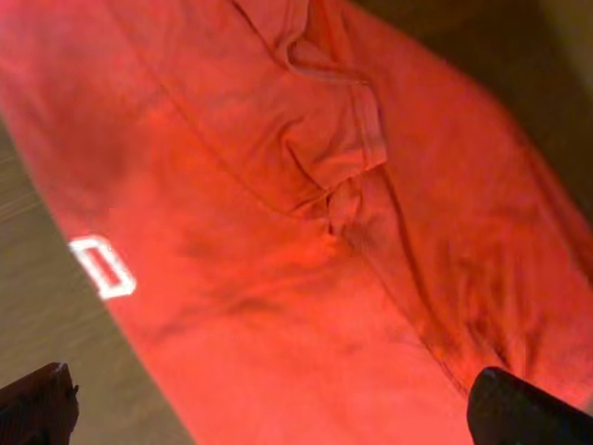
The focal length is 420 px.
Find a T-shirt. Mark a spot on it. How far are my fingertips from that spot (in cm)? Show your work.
Where the fingertips would meet: at (271, 387), depth: about 9.5 cm
T-shirt: at (302, 260), depth: about 26.6 cm
Ahead = object depth - fingertip depth = 26.6 - 9.5 = 17.1 cm
Right of the fingertips: about 1.9 cm
Down from the fingertips: about -1.7 cm
Straight-line distance = sqrt(ahead^2 + right^2 + down^2) = sqrt(17.1^2 + 1.9^2 + (-1.7)^2) = 17.3 cm
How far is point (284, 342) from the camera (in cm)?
25.6
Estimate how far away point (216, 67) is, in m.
0.281
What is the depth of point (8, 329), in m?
0.239
